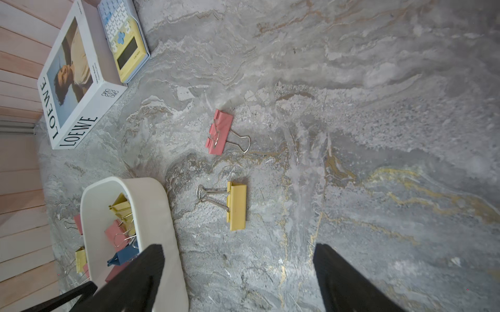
Operator: Is the closest approach of the TCP's axis to the pink clip @ (223, 119) within 0.8 inches?
Robot: No
Operator: Which is closer to the end-of-arm tool, the storage box @ (80, 86) or the yellow binder clip @ (235, 208)?
Robot: The yellow binder clip is the nearer one.
Operator: Tell me whether the yellow calculator sits left of the fingers.
Robot: Yes
Operator: quick one: wrist camera frame, up or down for the fingers to point at the yellow calculator
Robot: Direction: up.
Operator: How much does the wrist need to advance for the fingertips to be even with the yellow calculator? No need to be exact.
Robot: Close to 12 inches.
